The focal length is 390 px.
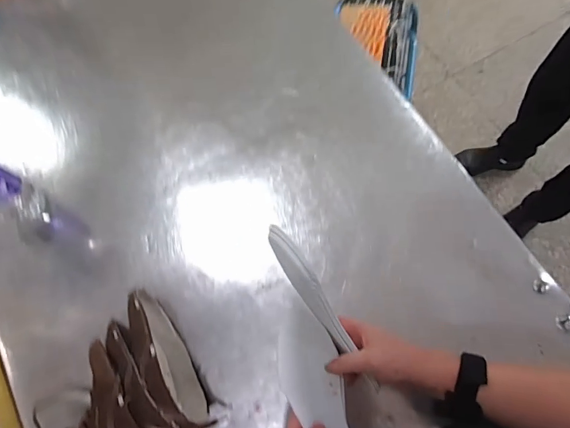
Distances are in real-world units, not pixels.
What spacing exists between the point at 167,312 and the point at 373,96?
0.525m

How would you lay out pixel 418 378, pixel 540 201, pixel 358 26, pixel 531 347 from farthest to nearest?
pixel 540 201 > pixel 358 26 > pixel 531 347 > pixel 418 378

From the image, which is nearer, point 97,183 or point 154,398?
point 154,398

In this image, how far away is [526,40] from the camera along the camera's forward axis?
1.987 metres

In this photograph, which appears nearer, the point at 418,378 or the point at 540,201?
the point at 418,378

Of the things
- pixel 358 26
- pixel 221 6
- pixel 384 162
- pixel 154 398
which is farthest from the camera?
pixel 358 26

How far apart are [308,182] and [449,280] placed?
29.0 cm

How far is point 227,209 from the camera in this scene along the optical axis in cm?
69.7

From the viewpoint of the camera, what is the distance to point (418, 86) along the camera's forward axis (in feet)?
5.615

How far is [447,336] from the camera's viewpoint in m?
0.573

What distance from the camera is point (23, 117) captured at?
80.6 centimetres

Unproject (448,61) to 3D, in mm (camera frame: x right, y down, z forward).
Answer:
(760, -700, 1818)

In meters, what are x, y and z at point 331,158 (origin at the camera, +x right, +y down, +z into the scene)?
(0.086, -0.099, 0.706)

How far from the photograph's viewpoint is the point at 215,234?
0.681 m

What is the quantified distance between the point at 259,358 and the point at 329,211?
0.270 meters

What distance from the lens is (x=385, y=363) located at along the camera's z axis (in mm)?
405

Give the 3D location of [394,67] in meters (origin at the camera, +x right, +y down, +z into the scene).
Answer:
(0.310, -0.410, 1.113)

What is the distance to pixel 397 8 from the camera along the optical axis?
1195 mm

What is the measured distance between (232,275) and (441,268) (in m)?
0.345

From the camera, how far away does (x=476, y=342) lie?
558 millimetres

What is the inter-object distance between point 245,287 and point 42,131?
50.9 cm

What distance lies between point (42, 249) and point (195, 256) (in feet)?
0.945

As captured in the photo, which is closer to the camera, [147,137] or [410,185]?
[410,185]
